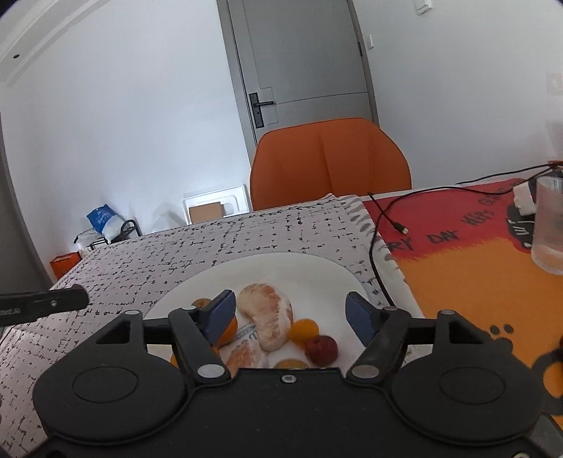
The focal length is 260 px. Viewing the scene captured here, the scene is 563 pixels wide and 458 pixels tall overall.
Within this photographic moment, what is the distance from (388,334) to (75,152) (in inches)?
95.89

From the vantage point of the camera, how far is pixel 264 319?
0.221 metres

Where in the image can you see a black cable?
[398,226]

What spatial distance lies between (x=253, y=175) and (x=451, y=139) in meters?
0.750

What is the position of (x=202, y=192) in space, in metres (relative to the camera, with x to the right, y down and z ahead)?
(-0.606, -0.284, 1.759)

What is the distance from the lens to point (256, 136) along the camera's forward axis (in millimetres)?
1603

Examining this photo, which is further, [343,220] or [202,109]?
[202,109]

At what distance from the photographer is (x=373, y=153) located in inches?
29.30

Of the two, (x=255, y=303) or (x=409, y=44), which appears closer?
(x=255, y=303)

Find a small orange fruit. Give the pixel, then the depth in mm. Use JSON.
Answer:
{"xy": [303, 330], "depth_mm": 195}

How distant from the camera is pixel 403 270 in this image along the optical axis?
0.281 m

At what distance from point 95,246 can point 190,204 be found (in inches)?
38.11

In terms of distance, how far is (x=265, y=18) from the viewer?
4.164 feet

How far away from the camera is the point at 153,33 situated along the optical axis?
125.3 cm

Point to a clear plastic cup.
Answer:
(548, 226)

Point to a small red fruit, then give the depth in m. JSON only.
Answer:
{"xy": [320, 349], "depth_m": 0.173}

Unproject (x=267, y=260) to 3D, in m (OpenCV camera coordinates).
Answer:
(-0.024, 0.030, 0.282)

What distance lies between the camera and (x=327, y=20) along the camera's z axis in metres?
1.282

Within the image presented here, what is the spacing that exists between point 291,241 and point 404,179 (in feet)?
1.605

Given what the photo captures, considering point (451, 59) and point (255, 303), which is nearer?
point (255, 303)

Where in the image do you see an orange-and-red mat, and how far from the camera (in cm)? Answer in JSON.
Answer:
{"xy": [457, 254], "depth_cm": 28.2}

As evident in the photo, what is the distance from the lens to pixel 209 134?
62.95 inches
